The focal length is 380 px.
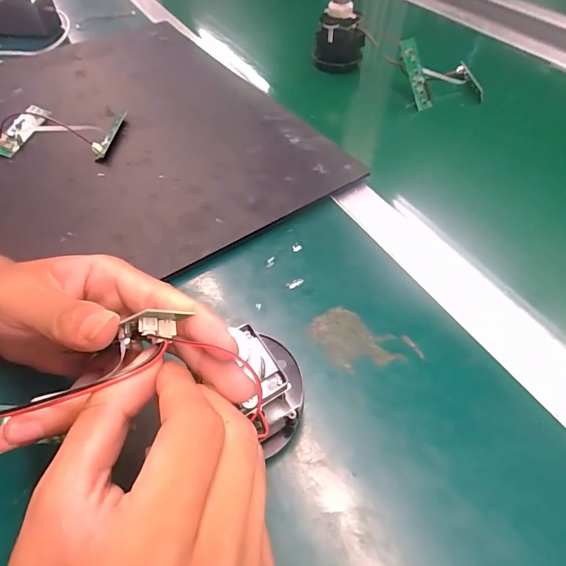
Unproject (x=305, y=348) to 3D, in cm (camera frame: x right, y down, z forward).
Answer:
(1.6, 4.7, 27.5)

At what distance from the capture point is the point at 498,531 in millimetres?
208

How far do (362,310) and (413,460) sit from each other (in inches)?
4.30

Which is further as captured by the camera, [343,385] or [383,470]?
[343,385]

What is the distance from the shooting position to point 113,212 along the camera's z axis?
1.165 feet

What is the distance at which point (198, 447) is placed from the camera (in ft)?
0.38

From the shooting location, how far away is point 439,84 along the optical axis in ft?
1.60

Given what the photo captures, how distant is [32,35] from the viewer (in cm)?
58.3

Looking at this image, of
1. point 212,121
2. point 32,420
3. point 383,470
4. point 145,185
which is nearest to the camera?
point 32,420

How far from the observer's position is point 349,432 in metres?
0.24

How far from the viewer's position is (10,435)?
0.461ft

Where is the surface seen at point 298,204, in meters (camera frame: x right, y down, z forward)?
(0.014, -0.073, 0.351)

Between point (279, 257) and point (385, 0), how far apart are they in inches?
26.40

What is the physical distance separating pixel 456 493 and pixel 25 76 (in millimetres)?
655

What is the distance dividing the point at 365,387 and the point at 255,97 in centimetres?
37.2

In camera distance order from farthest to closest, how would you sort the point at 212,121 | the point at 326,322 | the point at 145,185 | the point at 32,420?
the point at 212,121, the point at 145,185, the point at 326,322, the point at 32,420

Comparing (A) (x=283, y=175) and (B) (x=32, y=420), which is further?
(A) (x=283, y=175)

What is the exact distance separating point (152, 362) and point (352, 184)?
0.28 m

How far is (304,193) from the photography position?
1.175 feet

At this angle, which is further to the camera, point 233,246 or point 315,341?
point 233,246

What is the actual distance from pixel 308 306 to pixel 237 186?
0.477 ft

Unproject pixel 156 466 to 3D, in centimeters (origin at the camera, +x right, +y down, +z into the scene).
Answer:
(-3.7, 5.3, 10.9)

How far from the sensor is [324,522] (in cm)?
21.0
